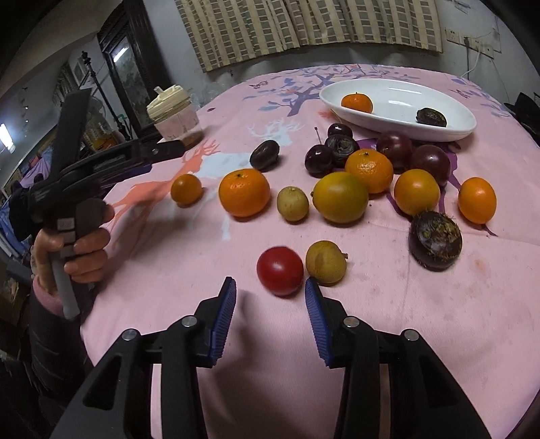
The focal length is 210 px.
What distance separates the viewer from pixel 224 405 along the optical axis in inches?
3.40

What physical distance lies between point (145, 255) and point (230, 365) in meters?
0.15

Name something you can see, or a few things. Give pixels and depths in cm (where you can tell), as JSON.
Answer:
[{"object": "yellowish fruit", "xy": [326, 262], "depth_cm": 11.5}, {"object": "pink tablecloth", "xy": [371, 321]}, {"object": "white dish", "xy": [398, 128], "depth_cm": 17.3}, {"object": "red tomato", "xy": [279, 270], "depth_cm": 11.6}]

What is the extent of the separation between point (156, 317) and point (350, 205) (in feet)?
0.55

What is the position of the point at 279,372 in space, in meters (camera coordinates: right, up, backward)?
(0.005, -0.079, -0.096)

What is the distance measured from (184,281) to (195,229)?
5.7 centimetres

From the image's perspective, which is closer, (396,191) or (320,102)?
(396,191)

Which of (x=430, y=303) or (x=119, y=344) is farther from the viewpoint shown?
(x=430, y=303)

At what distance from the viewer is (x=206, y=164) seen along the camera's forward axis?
0.27 m

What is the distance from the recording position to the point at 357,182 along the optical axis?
13.3 cm

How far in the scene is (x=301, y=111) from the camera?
30.9 cm

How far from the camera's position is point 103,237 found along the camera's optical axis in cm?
15.9

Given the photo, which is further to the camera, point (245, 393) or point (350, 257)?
point (350, 257)

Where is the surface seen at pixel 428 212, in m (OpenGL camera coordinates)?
(0.110, 0.013, -0.115)

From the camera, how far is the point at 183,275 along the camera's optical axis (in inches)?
6.32

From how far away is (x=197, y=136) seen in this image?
1.146ft

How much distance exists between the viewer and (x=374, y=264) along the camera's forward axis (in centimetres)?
12.4

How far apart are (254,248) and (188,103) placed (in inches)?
12.22
